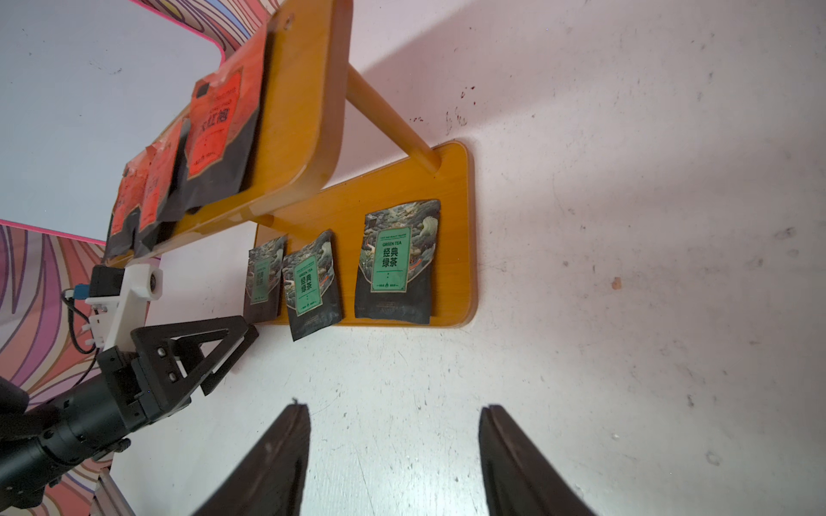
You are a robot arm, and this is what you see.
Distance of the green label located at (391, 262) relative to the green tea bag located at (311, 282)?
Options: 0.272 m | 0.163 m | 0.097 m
0.097 m
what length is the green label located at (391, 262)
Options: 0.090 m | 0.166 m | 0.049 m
0.049 m
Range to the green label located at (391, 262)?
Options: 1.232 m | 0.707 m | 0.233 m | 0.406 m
0.233 m
